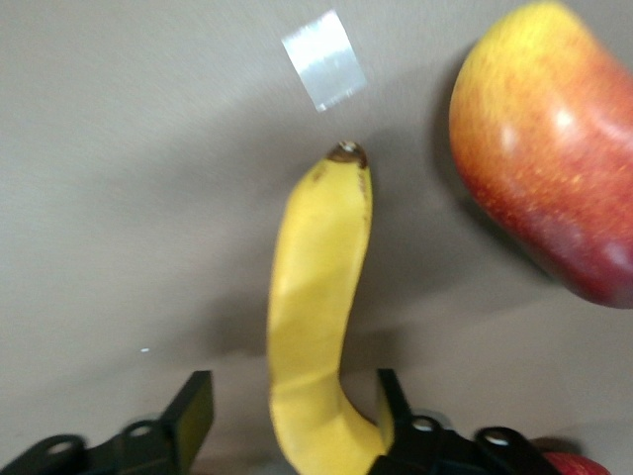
How far off is the spot at pixel x=431, y=68 from whoever took this picture?
The camera is 0.153m from the spot at pixel x=431, y=68.
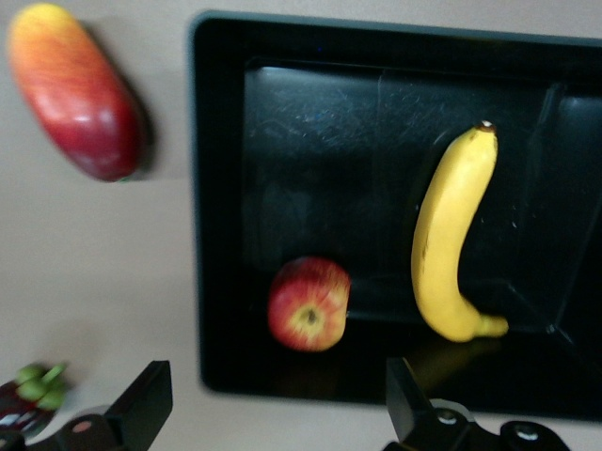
How far off is the spot at pixel x=135, y=185 from whoever took this picture?
The camera is 0.312m from the spot at pixel x=135, y=185.
